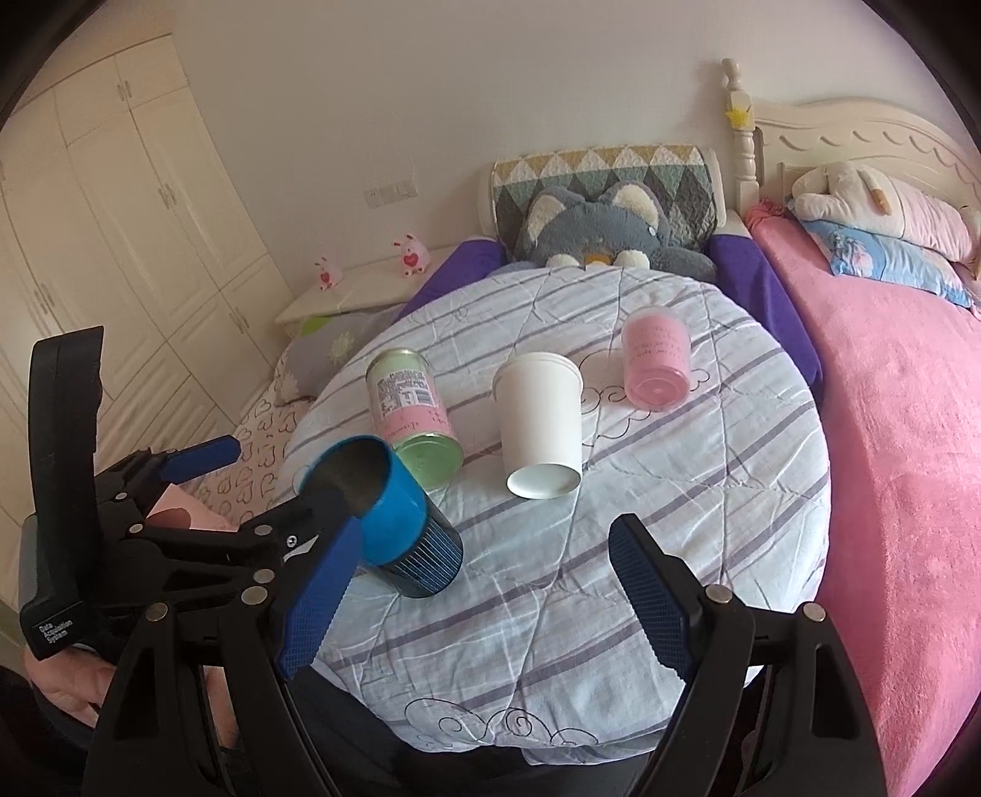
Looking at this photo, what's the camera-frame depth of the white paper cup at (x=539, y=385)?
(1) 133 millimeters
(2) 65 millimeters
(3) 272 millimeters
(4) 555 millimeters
3
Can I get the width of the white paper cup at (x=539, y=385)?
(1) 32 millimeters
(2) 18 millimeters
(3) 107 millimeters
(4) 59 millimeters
4
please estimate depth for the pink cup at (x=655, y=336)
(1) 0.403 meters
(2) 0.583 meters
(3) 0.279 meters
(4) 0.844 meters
3
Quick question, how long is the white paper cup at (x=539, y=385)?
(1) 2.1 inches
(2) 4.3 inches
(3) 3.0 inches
2
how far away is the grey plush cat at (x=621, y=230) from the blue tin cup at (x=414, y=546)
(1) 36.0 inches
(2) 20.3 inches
1
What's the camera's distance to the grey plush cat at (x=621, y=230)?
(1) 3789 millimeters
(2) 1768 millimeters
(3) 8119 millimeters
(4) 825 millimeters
4
